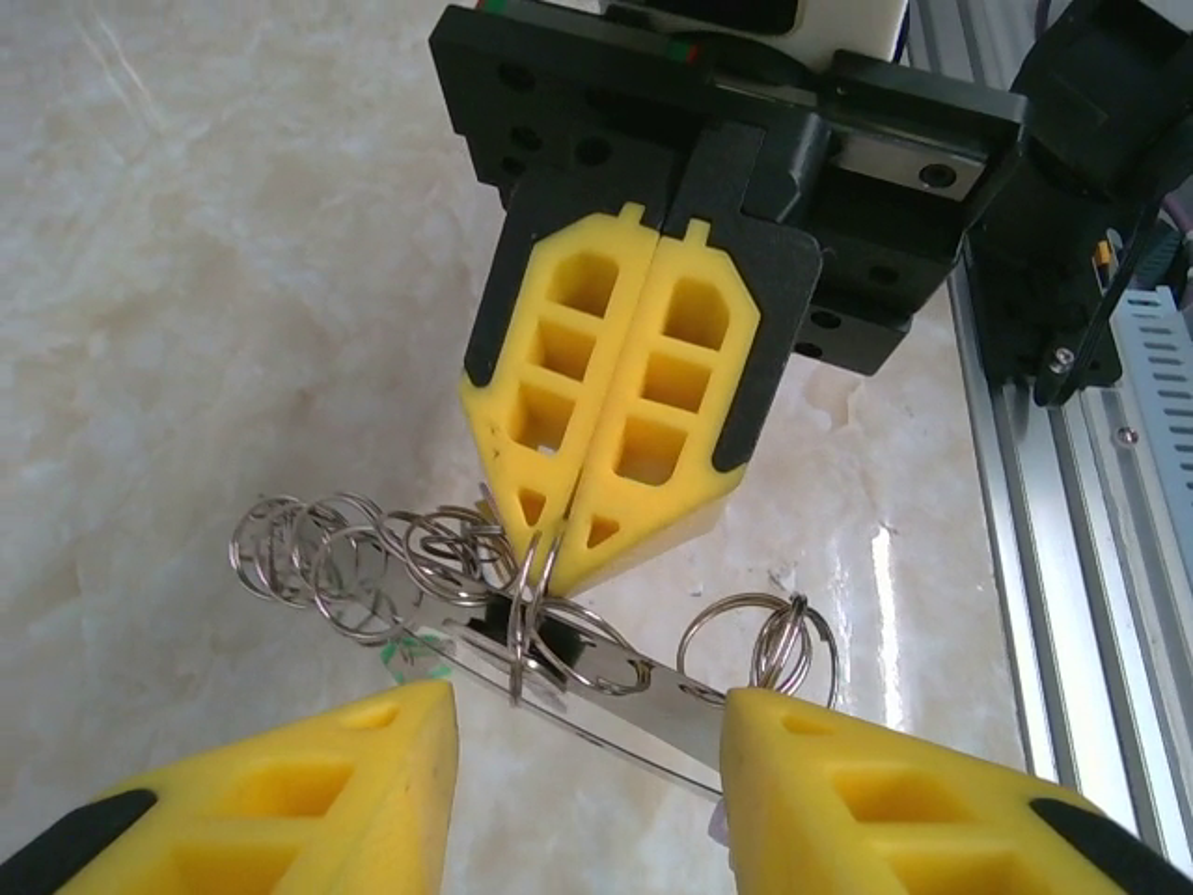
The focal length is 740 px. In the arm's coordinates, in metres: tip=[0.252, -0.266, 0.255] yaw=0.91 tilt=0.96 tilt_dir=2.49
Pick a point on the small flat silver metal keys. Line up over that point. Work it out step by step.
Small flat silver metal keys: at (634, 700)
Where the gripper would land: (591, 814)
Gap right in the picture ≈ 0.007 m
Gap up in the picture ≈ 0.008 m
Picture right, in the arm's axes = (cos(yaw), sin(yaw)) = (cos(0.91), sin(0.91)) = (0.614, 0.790)
Picture up, in the arm's axes = (-sin(yaw), cos(yaw)) = (-0.790, 0.614)
Move = gap right * picture right + gap up * picture up = 0.007 * (0.614, 0.790) + 0.008 * (-0.790, 0.614) = (-0.002, 0.010) m
Target = tip + move = (0.252, -0.266) + (-0.002, 0.010) = (0.250, -0.256) m
Distance to move = sqrt((-0.002)^2 + 0.010^2) = 0.010 m
Lined up to begin with (within 0.02 m)? 0.010 < 0.02, so yes
